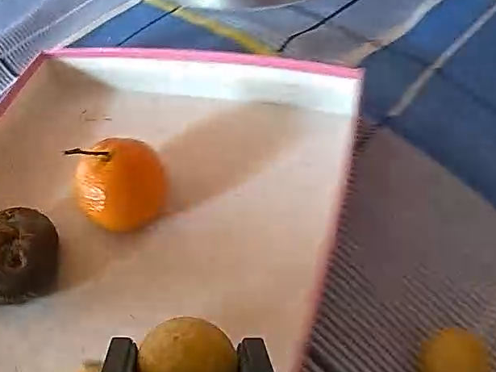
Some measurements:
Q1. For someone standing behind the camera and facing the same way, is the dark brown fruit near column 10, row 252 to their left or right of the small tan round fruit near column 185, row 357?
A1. Left.

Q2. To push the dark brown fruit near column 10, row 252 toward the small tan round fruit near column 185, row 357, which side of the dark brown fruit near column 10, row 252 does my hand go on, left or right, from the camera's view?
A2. Left.

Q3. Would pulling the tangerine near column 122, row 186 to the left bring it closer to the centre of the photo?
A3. No.

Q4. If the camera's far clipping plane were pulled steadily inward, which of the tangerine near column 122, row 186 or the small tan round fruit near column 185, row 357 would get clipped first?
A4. The tangerine.

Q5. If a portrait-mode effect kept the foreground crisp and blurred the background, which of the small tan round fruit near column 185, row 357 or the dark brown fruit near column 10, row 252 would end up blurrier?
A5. The dark brown fruit.

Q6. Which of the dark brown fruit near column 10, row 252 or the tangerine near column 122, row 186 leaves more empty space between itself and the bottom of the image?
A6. The tangerine.

